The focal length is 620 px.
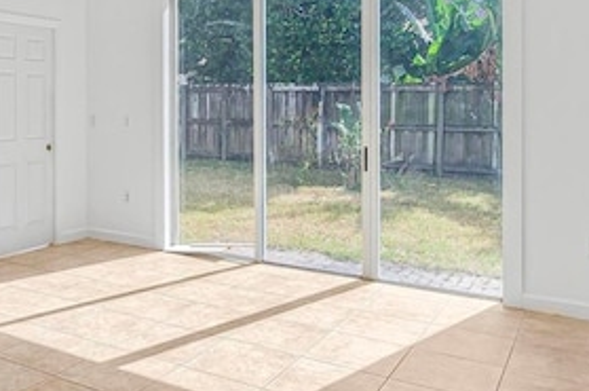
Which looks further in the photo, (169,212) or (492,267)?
(169,212)

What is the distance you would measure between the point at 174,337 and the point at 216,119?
2307mm

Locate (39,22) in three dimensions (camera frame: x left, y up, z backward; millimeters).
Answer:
(2237, 1515, -5062)

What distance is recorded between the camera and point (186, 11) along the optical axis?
5.37 meters

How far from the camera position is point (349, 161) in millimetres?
4917

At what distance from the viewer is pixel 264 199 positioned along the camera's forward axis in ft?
17.5

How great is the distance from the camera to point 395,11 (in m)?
4.63

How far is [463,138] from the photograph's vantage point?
4.57 metres

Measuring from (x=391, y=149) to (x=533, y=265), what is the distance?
113 centimetres

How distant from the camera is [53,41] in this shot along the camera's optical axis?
529cm

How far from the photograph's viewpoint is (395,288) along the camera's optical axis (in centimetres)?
476

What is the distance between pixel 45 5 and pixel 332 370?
3892 mm

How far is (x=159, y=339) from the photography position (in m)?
3.56

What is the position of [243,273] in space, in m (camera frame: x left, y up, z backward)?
(0.42, -0.59, -4.98)

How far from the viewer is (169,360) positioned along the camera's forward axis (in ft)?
10.8

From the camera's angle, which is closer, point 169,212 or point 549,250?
point 549,250

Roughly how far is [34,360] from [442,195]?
292 cm

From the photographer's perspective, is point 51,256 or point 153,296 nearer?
point 153,296

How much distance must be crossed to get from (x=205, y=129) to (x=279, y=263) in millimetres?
1291

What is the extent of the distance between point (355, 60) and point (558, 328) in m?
2.13

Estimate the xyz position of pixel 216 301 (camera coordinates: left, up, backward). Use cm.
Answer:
(54, -69, -426)
